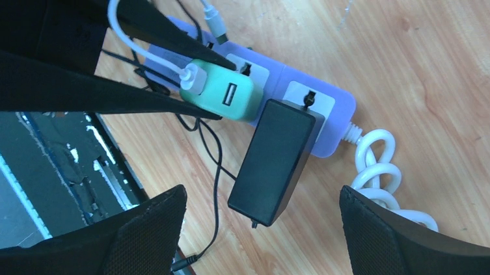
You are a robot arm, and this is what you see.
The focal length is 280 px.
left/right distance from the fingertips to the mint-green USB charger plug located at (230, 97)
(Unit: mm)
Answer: 18 to the left
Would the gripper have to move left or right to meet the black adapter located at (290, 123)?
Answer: right
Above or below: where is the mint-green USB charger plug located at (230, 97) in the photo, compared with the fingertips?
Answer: above
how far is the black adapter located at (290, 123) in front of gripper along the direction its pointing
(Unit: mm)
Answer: 29
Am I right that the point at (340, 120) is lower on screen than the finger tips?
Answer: no
